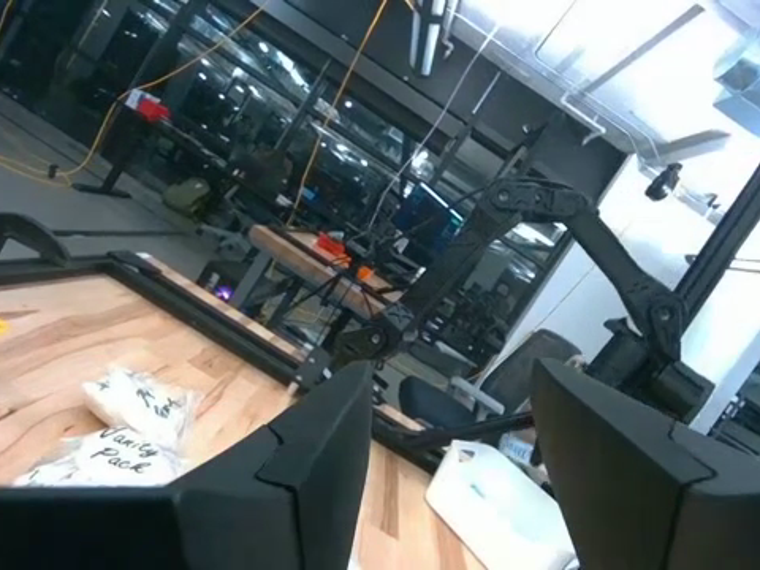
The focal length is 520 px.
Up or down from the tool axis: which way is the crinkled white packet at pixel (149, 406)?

Move down.

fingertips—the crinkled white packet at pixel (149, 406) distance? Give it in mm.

406 mm from the fingertips.

